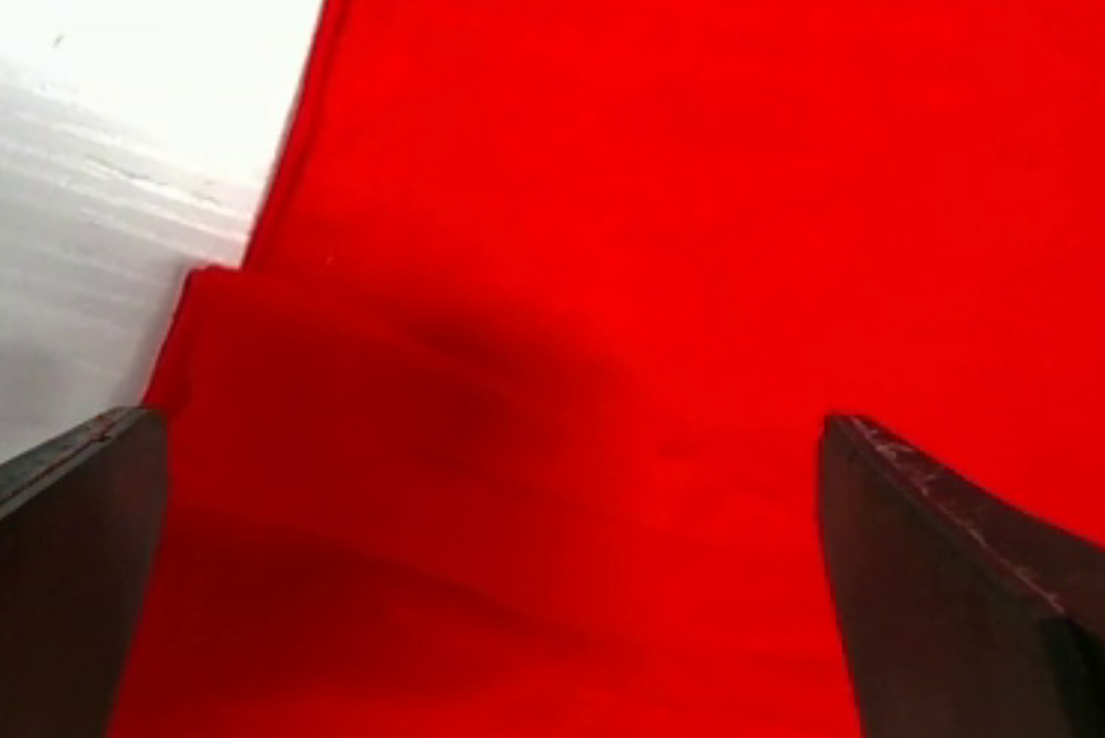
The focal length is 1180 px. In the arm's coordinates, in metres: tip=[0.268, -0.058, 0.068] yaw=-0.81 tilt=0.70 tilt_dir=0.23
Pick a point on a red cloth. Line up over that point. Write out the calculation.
Red cloth: at (924, 4)
Going straight down, the gripper lands at: (366, 315)
Gap right in the image ≈ 0.110 m
Gap up in the image ≈ 0.050 m
Image right, in the arm's axes = (cos(yaw), sin(yaw)) = (cos(-0.81), sin(-0.81)) = (0.689, -0.724)
Image up, in the arm's axes = (-sin(yaw), cos(yaw)) = (0.724, 0.689)
Move = gap right × image right + gap up × image up = 0.110 × (0.689, -0.724) + 0.050 × (0.724, 0.689) = (0.112, -0.045) m
Goal = tip + move = (0.268, -0.058) + (0.112, -0.045) = (0.380, -0.103) m
Distance to move = √(0.112² + (-0.045)²) = 0.121 m
Lined up before the move (within 0.02 m)? 0.121 ≥ 0.02, so no
